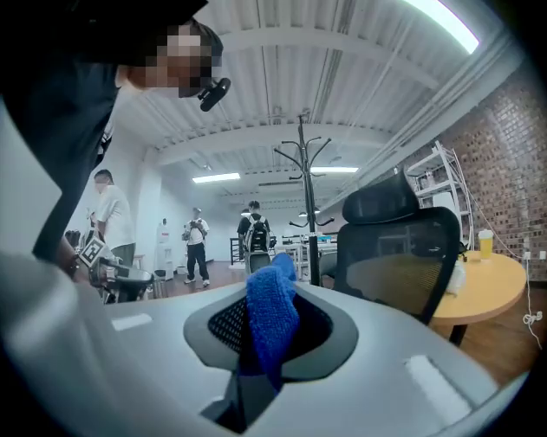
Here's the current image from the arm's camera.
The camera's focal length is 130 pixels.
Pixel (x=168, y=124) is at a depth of 1.704 metres.
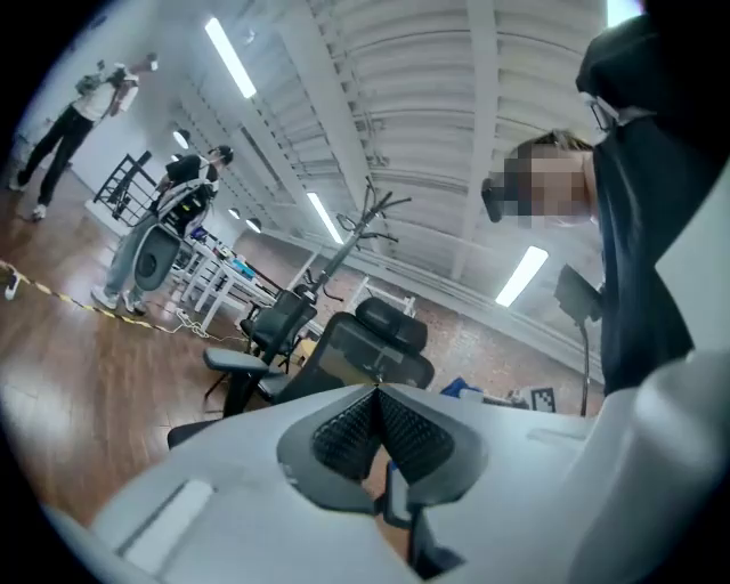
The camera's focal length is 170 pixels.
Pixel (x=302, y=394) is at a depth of 0.606 metres.
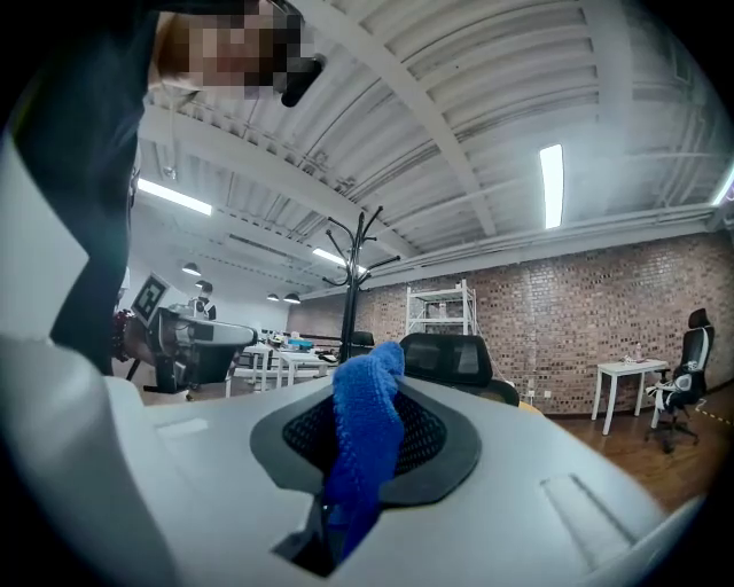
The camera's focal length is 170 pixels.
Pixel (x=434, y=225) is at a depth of 2.729 metres.
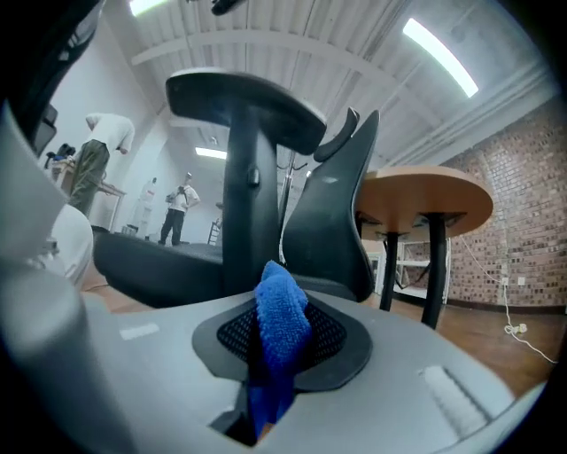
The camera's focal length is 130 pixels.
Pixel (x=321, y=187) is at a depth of 0.496 metres.
